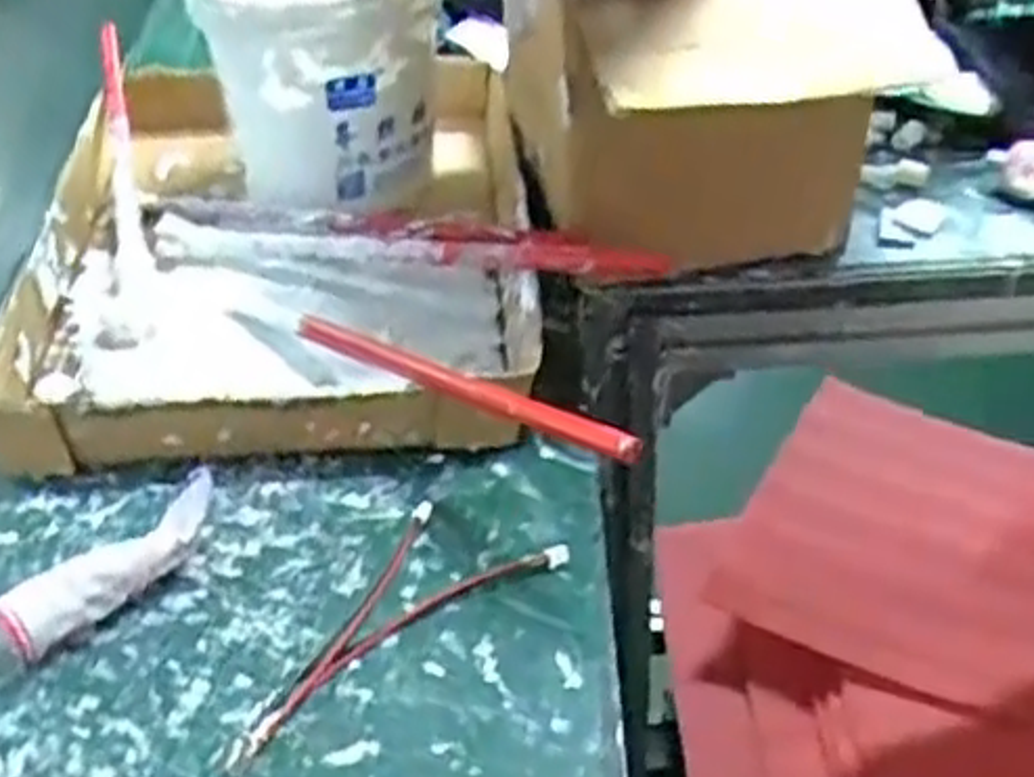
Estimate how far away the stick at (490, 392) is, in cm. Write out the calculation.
Edge pixels: (298, 324), (640, 453)
Physical span ~ 14.2 cm
Span in pixels = sqrt((640 - 298)**2 + (453 - 324)**2) = 366 px
Focal length ~ 1220 px
Depth = focal length * physical span / span in pixels = 1220 * 14.2 / 366 = 47.3 cm
